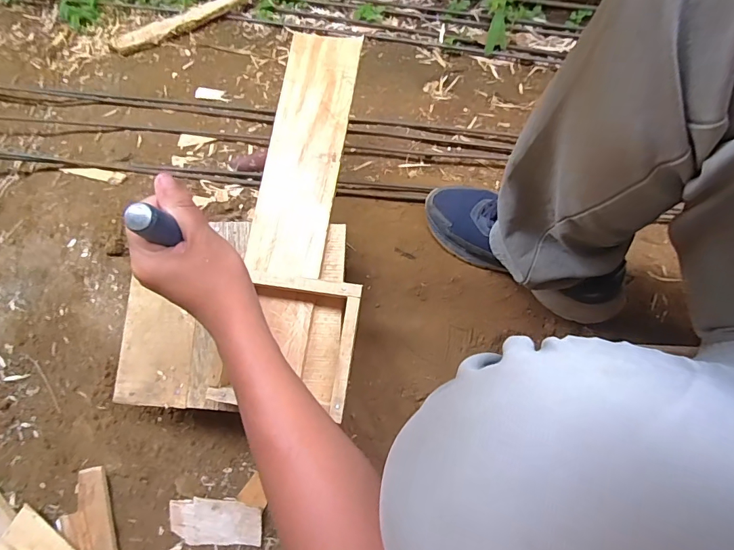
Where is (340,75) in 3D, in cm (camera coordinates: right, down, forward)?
(-3.5, -27.0, 56.3)

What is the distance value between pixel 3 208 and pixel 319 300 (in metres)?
0.615

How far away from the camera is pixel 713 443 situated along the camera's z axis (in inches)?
6.27

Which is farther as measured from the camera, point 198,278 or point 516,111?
point 516,111

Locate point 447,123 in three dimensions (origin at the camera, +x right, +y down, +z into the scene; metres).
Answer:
(0.144, -0.270, 0.745)

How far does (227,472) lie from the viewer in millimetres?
597

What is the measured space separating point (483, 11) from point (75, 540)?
107.9 centimetres

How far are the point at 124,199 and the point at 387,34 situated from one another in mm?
569

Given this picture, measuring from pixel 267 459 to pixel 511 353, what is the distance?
18.1 cm

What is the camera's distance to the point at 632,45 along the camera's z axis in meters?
0.232

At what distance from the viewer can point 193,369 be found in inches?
19.57

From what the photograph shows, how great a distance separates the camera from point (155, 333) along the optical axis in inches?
19.94

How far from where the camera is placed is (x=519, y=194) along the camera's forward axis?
448 millimetres

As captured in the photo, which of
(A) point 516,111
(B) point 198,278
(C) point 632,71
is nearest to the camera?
(C) point 632,71

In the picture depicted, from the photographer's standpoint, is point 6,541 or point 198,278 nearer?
point 198,278

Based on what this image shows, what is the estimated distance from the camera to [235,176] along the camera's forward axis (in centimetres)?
70.0

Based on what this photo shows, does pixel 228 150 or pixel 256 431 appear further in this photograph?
pixel 228 150

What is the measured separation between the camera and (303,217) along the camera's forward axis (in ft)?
1.736

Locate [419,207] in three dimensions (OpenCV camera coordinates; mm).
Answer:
(85, -110, 680)

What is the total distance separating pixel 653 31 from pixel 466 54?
2.102 ft

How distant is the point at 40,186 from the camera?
71.4cm

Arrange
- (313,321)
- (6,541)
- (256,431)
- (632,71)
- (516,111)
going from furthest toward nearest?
(516,111), (6,541), (313,321), (256,431), (632,71)

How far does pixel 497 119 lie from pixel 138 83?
2.274 ft
